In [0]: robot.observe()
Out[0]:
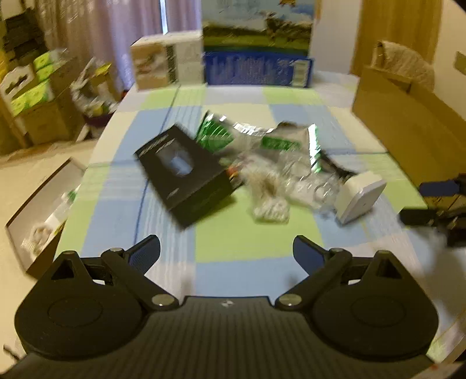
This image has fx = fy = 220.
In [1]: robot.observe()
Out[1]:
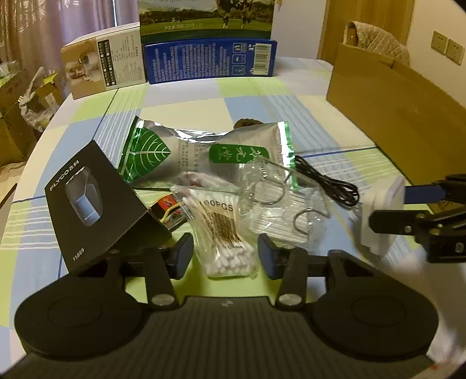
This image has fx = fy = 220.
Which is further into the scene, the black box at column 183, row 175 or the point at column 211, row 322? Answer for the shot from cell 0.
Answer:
The black box at column 183, row 175.
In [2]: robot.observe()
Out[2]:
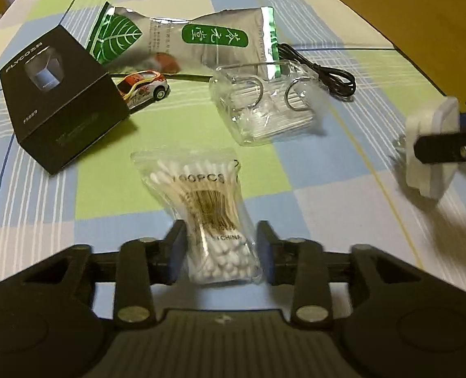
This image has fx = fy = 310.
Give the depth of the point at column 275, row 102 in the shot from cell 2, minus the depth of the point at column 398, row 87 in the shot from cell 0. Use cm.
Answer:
-16.4 centimetres.
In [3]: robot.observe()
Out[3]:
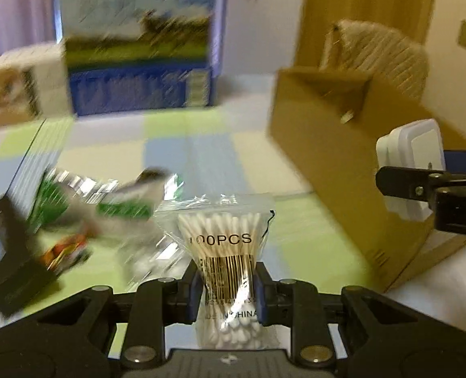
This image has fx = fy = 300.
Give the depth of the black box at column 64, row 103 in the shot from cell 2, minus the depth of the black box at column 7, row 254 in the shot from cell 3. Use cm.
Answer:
-5.8 centimetres.
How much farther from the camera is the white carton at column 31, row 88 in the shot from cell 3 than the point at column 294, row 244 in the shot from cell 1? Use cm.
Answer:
28.2 centimetres.
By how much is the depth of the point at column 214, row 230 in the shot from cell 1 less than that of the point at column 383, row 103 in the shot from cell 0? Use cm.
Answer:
16.5 centimetres.
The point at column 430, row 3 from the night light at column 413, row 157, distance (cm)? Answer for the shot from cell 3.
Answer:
98.0 centimetres.
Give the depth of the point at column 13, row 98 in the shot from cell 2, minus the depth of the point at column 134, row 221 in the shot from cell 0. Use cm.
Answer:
-6.9 centimetres.
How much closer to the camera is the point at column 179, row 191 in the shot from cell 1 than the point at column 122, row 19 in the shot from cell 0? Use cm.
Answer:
83.3 centimetres.
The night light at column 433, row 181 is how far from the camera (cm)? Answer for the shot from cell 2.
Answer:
16.9 centimetres.
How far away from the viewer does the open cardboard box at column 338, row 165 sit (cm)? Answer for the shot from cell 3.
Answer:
35.0 centimetres.
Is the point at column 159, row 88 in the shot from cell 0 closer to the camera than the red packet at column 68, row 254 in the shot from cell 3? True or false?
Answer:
False.
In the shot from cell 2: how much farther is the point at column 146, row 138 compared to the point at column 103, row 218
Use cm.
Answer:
3.9 centimetres.
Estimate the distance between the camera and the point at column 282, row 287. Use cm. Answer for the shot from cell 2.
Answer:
16.7 centimetres.
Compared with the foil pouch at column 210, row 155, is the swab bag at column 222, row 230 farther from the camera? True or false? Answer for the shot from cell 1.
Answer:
False.
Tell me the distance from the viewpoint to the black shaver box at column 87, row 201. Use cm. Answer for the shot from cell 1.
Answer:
14.6 centimetres.
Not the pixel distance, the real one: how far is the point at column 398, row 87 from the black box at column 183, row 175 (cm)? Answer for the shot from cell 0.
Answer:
57.5 centimetres.
